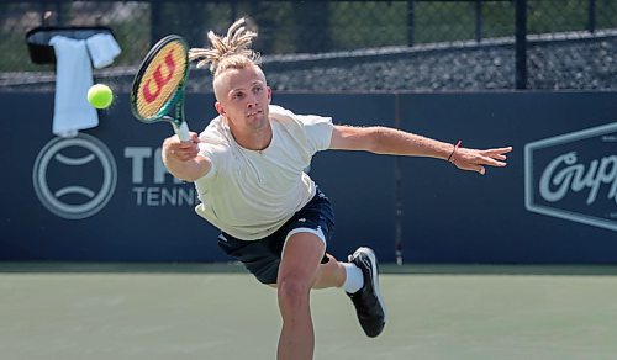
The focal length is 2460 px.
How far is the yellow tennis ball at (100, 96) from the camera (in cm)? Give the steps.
Edges: (86, 96), (114, 96)
Physical size: about 9.4 cm
Size in pixels = 114 - 86 = 28 px
Depth = focal length * physical size / size in pixels = 2460 * 9.4 / 28 = 825.9 cm
